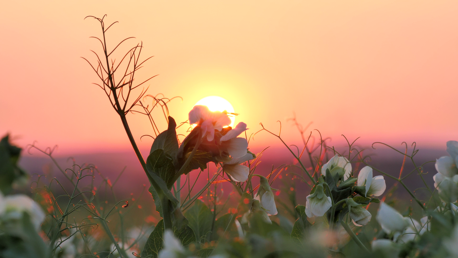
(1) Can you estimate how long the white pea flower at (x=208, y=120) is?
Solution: approx. 2.8 cm
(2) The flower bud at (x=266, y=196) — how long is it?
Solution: approx. 3.1 cm
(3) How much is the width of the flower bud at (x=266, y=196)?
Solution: approx. 1.7 cm
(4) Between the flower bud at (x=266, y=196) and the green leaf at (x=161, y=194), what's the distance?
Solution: approx. 7.7 cm
